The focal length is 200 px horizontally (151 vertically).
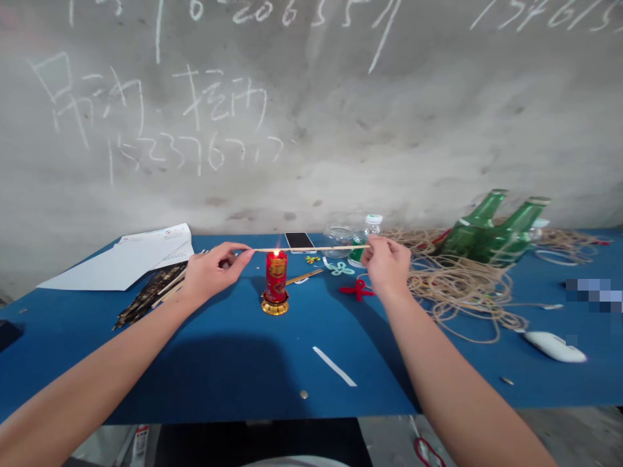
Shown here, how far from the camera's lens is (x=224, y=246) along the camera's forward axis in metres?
0.276

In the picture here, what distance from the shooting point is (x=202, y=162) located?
57.2cm

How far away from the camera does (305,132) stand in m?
0.599

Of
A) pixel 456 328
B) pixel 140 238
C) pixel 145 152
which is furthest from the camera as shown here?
pixel 140 238

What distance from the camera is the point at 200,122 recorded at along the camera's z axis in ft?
1.682

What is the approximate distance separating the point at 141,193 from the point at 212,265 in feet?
1.930

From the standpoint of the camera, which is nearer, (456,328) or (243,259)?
(243,259)

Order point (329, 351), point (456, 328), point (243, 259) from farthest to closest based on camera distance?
point (456, 328) > point (329, 351) > point (243, 259)

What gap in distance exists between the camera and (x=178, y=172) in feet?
1.876

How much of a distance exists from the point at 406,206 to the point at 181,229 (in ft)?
2.768

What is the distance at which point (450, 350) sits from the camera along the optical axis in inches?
11.86

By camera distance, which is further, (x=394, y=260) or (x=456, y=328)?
(x=456, y=328)

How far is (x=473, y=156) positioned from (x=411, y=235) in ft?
1.233

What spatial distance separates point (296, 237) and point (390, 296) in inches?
17.69

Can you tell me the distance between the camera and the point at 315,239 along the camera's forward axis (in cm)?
72.1

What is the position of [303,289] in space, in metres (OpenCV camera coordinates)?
(-0.019, 0.169, 0.465)

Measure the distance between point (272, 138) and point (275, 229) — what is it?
406 millimetres

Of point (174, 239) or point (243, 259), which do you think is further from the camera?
point (174, 239)

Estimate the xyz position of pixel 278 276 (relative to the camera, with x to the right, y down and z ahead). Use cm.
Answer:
(-5.5, 9.6, 33.6)

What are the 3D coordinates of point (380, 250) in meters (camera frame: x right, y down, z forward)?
(0.101, 0.035, 0.338)

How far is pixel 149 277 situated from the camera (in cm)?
41.3

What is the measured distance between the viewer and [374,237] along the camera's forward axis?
36.4 centimetres

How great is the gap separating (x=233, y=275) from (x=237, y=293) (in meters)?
0.161
